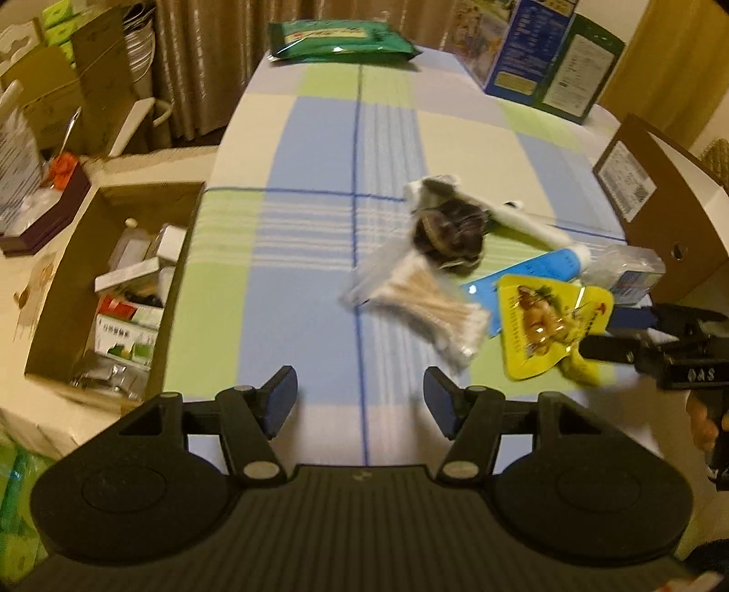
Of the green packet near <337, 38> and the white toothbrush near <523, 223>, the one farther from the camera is the green packet.
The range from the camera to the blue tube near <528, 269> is 10 inches.
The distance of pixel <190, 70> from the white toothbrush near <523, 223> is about 59 inches.
